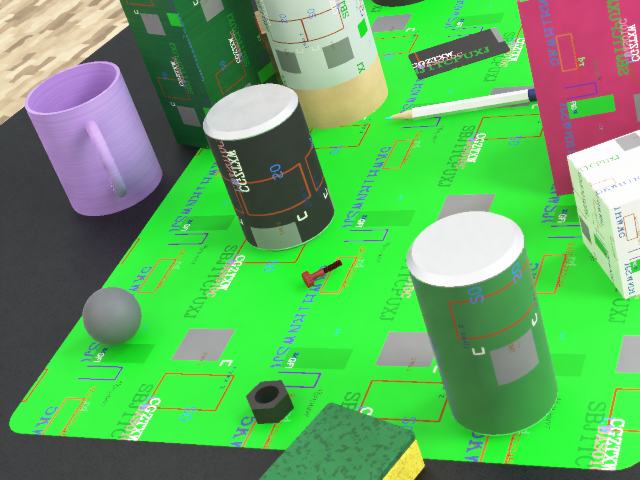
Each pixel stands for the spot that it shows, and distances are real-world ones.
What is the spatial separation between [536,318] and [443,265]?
0.067m

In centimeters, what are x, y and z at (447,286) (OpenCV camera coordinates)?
(6.8, 2.5, 65.6)

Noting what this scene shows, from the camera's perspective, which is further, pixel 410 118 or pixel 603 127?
pixel 410 118

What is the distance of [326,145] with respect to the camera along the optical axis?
105.3 centimetres

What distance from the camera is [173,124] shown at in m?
1.115

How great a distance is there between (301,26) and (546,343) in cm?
41.7

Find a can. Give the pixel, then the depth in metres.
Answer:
(269, 166), 0.894 metres

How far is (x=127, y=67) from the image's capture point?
4.278 feet

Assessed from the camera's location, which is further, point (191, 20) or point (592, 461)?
point (191, 20)

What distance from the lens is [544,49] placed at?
2.721 ft

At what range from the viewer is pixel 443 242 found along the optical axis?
2.238 ft

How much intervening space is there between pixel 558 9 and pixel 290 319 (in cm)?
28.1

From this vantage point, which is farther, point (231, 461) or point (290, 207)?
point (290, 207)

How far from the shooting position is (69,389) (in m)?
0.875

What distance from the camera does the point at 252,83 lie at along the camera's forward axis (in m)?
1.093

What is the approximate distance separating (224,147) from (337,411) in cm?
24.4

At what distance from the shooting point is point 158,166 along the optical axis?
3.565 feet

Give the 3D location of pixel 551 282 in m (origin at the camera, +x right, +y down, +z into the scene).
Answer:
(0.155, 0.029, 0.822)

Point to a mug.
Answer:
[94, 138]
